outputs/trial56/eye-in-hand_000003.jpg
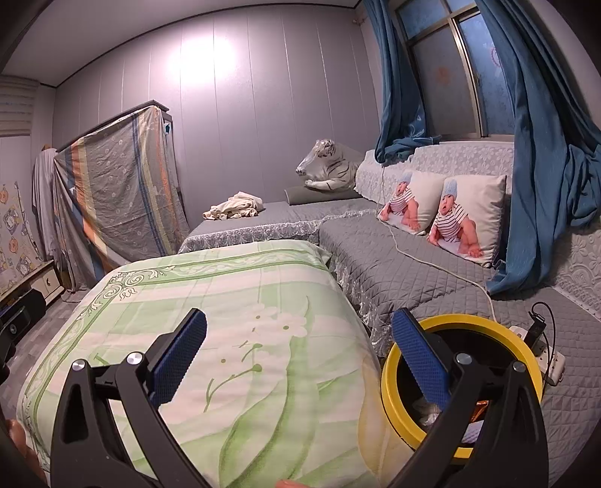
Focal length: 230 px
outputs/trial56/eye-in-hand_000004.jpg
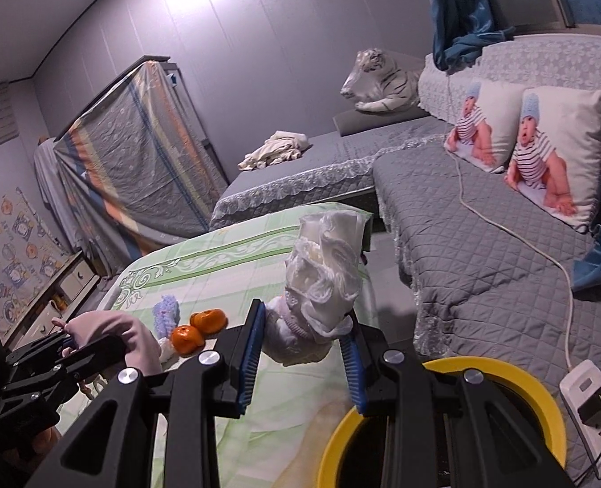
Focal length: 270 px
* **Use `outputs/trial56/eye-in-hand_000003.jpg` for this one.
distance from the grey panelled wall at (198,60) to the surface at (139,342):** 2.769 m.
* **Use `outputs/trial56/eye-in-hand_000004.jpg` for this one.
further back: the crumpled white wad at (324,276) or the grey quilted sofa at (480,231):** The grey quilted sofa.
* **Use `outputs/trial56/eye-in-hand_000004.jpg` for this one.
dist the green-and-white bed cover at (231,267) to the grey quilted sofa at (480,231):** 0.608 m.
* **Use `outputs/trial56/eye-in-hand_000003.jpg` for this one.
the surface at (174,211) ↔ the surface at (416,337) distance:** 2.144 m.
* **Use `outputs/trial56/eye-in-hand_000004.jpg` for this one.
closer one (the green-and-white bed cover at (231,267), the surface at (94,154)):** The green-and-white bed cover at (231,267).
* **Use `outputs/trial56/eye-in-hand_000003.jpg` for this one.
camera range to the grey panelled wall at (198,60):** 1.761 m.
